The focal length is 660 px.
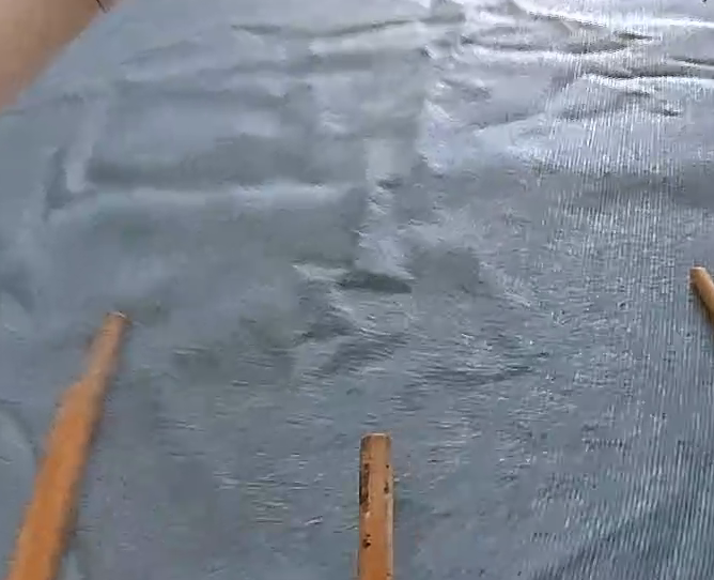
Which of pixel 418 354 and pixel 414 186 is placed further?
pixel 414 186

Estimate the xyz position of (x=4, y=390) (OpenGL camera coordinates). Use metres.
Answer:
(-0.129, -0.030, -0.216)

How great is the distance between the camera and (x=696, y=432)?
144 mm

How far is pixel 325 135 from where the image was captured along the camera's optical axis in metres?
0.259

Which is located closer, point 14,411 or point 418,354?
point 418,354

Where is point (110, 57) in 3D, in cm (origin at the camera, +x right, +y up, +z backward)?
(-15.7, 16.2, -39.6)

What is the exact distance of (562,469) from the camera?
147 millimetres

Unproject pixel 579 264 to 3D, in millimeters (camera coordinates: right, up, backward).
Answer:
(65, 10, -186)

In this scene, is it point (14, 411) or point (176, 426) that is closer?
point (176, 426)

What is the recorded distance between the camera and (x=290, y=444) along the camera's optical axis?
0.170 metres

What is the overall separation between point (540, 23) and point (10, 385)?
0.895 ft

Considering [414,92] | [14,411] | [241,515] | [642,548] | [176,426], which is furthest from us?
[414,92]

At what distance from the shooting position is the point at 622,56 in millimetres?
256

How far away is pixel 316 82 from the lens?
290 millimetres

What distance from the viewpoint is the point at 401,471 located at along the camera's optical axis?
0.157 m

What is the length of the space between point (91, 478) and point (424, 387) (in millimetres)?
102

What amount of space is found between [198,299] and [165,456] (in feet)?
0.190

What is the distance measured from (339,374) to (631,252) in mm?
94

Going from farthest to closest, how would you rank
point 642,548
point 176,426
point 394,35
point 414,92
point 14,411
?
point 394,35 > point 414,92 > point 14,411 > point 176,426 > point 642,548

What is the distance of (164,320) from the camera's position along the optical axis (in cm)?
21.3

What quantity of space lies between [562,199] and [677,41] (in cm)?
12.8

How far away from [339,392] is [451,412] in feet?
0.104

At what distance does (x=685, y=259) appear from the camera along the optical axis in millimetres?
179
